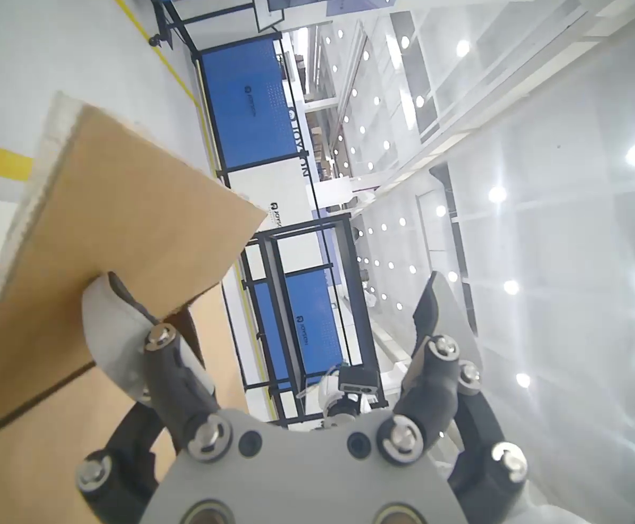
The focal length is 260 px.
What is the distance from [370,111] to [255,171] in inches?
125.20

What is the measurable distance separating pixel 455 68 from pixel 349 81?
6.454ft

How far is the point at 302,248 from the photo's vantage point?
3133mm

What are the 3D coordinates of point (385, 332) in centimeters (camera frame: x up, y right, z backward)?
(-171.9, 167.3, -628.3)

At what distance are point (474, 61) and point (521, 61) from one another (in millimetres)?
646

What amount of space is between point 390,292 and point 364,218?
6.206 feet

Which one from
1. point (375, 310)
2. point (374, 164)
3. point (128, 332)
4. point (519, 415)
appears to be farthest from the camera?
point (375, 310)

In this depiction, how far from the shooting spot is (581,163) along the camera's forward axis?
8.760 ft

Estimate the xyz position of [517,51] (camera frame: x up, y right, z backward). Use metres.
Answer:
(2.449, 2.330, -2.815)

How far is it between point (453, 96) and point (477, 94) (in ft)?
1.32

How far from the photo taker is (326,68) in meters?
4.91

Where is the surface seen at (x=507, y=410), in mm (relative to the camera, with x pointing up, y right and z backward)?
(-2387, 3061, -3983)

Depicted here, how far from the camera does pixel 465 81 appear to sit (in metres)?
3.43

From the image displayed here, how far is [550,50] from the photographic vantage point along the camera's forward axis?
2.51 meters

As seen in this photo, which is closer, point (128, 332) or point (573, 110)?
point (128, 332)

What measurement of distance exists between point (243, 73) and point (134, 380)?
3.84 metres

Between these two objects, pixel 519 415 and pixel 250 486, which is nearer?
pixel 250 486

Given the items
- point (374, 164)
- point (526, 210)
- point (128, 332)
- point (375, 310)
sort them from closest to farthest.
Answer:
point (128, 332)
point (526, 210)
point (374, 164)
point (375, 310)

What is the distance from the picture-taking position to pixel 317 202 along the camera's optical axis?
10.759 feet

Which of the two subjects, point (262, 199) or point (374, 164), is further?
point (374, 164)

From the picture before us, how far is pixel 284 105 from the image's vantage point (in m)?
3.07

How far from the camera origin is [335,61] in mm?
4749

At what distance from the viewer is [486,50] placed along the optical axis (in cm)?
310.5
